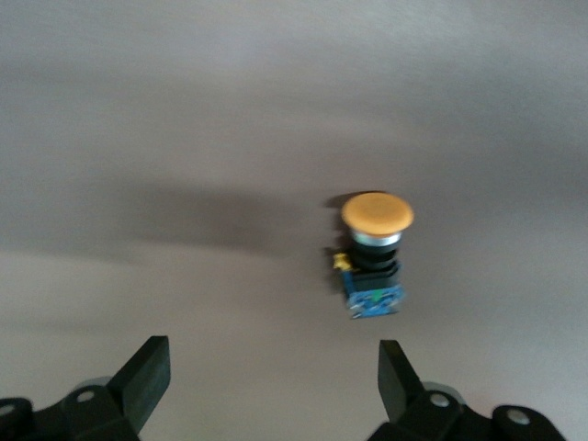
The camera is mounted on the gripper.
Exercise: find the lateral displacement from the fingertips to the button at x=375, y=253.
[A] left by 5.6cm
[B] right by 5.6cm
B

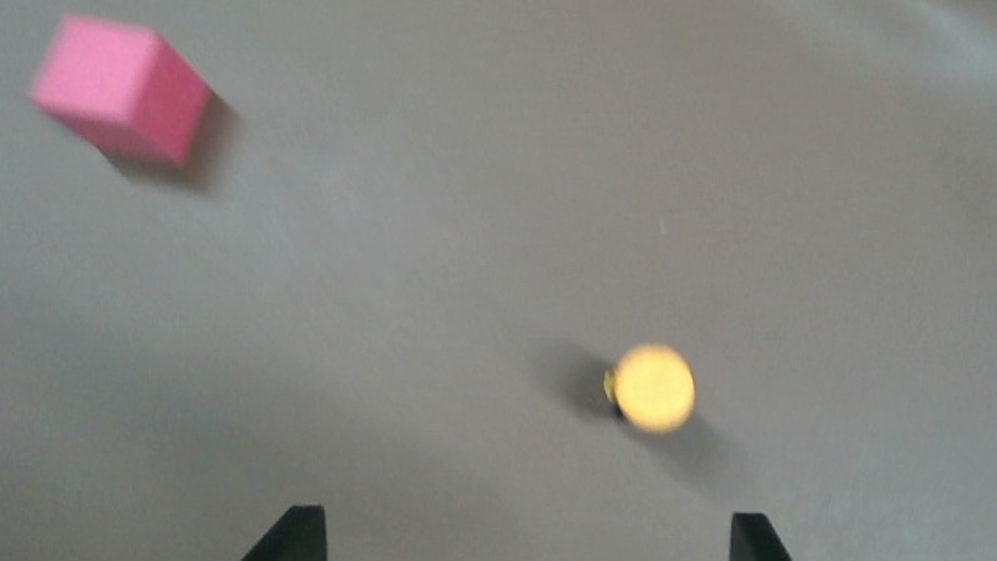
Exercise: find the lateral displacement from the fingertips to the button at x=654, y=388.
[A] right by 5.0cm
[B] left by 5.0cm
A

